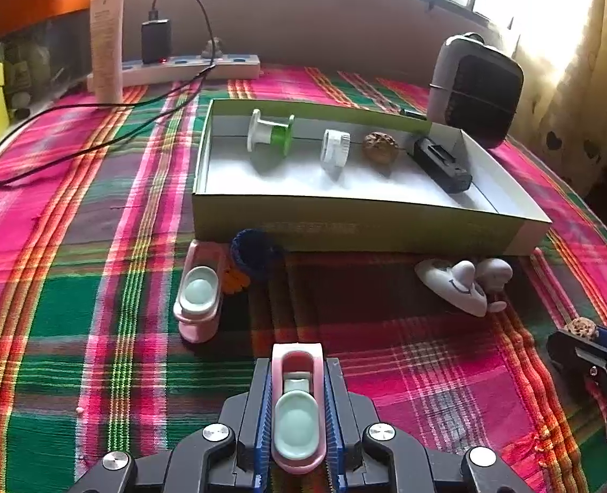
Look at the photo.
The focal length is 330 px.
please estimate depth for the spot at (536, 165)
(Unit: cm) Looks like 41.3 cm.
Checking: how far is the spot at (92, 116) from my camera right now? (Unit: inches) It's 11.6 in away.
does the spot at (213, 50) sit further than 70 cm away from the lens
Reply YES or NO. NO
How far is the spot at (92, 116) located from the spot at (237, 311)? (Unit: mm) Roughly 309 mm.
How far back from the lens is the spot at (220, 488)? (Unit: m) Estimated at 0.059 m.
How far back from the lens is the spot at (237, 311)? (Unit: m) 0.145 m, roughly.
